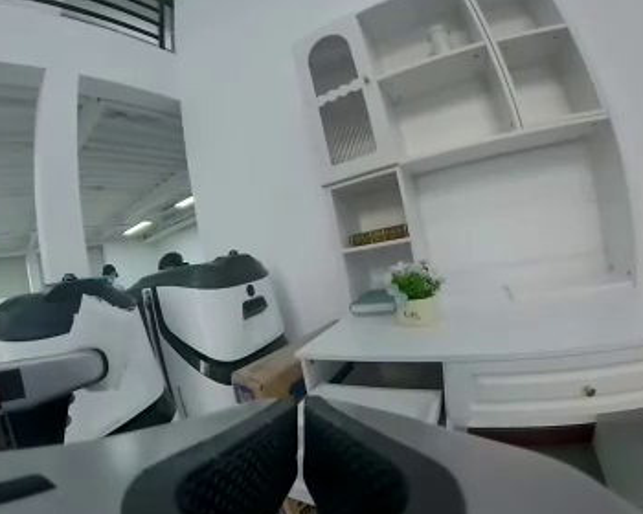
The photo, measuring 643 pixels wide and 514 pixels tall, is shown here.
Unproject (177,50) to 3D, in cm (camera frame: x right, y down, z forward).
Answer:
(-114.6, -170.0, 180.6)

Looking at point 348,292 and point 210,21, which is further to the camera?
point 210,21

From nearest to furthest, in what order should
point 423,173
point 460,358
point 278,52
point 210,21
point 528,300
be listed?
point 460,358 → point 528,300 → point 423,173 → point 278,52 → point 210,21

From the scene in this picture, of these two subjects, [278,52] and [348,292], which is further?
[278,52]

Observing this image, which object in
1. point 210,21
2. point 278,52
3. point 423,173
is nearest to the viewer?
point 423,173

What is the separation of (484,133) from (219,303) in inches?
47.58

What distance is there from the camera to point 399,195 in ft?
3.696

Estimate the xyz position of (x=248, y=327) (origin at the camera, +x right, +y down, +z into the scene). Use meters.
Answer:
(-0.292, 0.286, 1.076)

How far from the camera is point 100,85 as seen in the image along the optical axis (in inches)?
54.81

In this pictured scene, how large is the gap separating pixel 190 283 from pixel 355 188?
737mm

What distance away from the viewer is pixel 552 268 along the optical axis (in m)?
0.873

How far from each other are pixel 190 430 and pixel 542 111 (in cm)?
128.6

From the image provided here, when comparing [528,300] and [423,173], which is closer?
[528,300]

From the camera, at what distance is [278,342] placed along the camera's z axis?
4.093ft

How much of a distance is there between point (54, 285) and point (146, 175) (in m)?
3.690

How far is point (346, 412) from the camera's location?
0.299 feet

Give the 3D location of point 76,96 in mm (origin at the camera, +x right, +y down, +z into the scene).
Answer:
(-1388, -945, 1138)

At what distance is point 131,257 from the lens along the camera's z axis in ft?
18.260

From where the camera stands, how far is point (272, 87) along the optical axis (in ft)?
4.477

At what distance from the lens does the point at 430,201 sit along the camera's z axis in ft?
3.528

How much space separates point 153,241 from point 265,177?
4.923 m

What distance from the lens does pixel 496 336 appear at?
564 mm

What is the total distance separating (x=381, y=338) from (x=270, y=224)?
94.7 cm
